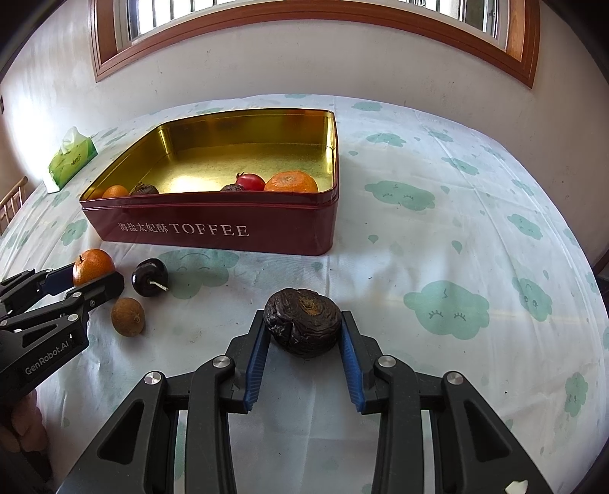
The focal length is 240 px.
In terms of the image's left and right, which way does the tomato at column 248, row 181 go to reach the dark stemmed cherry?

left

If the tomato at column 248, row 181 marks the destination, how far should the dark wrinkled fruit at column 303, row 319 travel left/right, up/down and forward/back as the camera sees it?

left 4.4 cm / up 8.9 cm / forward 7.3 cm

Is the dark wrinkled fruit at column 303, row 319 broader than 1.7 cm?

yes

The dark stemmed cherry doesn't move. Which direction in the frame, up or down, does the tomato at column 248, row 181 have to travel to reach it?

down

